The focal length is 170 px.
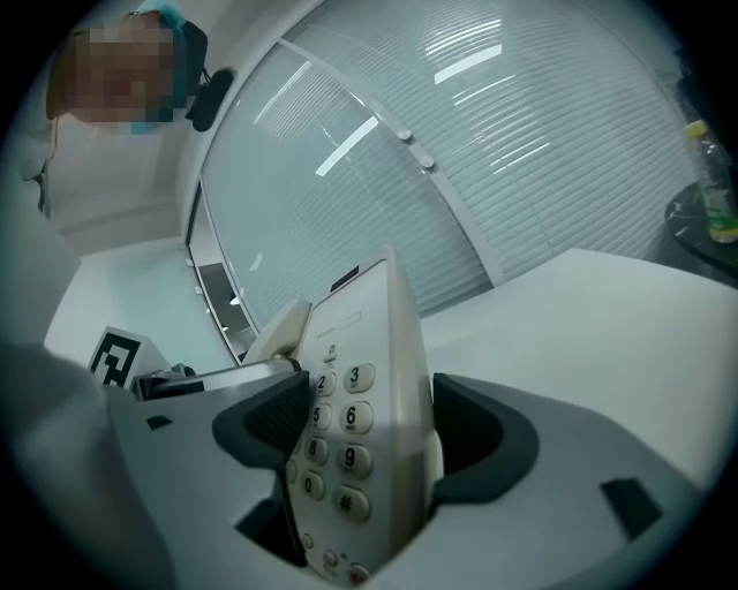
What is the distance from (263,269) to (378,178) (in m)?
0.646

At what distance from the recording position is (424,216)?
16.36 inches

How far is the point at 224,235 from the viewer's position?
0.857 meters

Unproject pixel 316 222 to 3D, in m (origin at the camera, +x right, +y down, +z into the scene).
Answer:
(-0.182, -0.228, 0.557)

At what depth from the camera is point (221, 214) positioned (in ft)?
2.714

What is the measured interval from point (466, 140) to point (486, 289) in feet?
1.224

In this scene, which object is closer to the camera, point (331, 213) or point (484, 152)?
point (484, 152)

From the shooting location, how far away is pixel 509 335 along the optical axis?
0.213 meters

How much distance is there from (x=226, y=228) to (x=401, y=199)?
1.023 m

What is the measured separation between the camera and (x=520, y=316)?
8.95 inches

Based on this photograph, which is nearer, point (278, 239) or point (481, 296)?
point (481, 296)

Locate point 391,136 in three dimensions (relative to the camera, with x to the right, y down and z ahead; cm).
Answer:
(5.8, -41.9, 38.2)

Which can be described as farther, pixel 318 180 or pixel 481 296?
pixel 318 180

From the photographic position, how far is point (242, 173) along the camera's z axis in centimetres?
66.4

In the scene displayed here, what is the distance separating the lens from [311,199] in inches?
21.33

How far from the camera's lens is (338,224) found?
525 millimetres

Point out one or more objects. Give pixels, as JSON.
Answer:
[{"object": "keypad", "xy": [340, 431]}]

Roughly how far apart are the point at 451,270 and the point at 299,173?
0.604 meters
